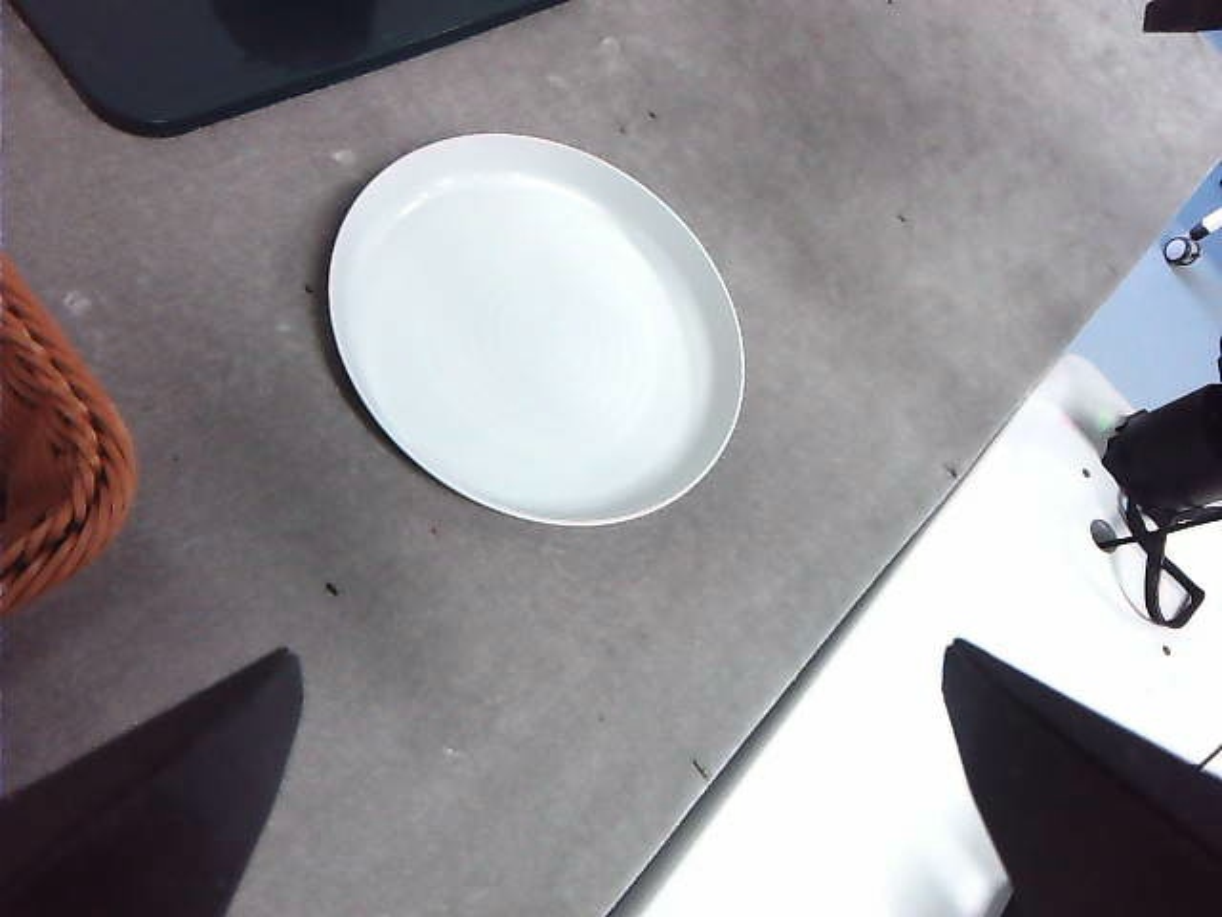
Prompt: Range to the plate seen at x=537, y=323?
Response: Around 15.2 inches.

Prompt: Teleop here, how wide is the plate seen at x=537, y=323 so I can set the jaws?
Response: Somewhere near 7.4 inches.

